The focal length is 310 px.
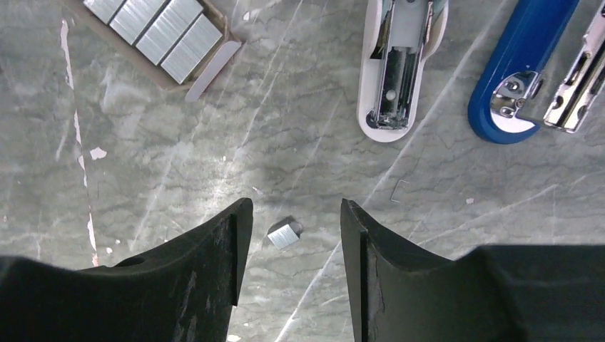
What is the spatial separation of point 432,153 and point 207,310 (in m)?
0.13

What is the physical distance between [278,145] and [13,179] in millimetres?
147

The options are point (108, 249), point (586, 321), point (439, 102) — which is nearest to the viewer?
point (586, 321)

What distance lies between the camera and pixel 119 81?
0.15 m

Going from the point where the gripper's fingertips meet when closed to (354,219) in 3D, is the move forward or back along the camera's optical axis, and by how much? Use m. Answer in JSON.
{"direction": "back", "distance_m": 0.037}

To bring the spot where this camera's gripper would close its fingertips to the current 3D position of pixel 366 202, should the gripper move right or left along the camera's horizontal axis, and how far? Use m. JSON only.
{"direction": "right", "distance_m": 0.038}

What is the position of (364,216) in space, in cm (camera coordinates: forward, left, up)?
(11.8, -2.2, -1.8)

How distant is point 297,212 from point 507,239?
12.3 cm

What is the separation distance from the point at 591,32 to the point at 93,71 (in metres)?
0.21

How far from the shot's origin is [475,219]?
0.17 meters

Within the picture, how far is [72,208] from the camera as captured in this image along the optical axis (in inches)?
6.83

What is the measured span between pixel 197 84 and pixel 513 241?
0.19 m

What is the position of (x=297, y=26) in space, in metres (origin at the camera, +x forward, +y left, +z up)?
(0.141, 0.005, 0.065)

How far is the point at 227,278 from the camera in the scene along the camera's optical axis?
0.10 metres

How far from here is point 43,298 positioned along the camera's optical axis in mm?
36

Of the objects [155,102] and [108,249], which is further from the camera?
[108,249]

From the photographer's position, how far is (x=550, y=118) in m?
0.12

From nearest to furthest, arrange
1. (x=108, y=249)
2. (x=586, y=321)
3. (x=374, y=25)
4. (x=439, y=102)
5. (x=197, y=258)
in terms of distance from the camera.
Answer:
(x=586, y=321), (x=197, y=258), (x=374, y=25), (x=439, y=102), (x=108, y=249)

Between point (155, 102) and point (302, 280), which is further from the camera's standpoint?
point (302, 280)

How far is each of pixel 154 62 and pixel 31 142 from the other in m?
0.09

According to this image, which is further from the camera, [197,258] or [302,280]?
[302,280]

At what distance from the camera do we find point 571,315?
0.03m

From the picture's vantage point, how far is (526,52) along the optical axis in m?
0.14

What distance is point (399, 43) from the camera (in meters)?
0.13

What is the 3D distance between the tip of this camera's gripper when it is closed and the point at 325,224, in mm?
33

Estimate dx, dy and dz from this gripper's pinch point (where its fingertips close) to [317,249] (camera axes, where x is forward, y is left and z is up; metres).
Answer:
(0.032, -0.011, -0.028)

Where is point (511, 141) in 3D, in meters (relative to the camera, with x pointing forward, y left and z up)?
(0.151, -0.100, 0.014)
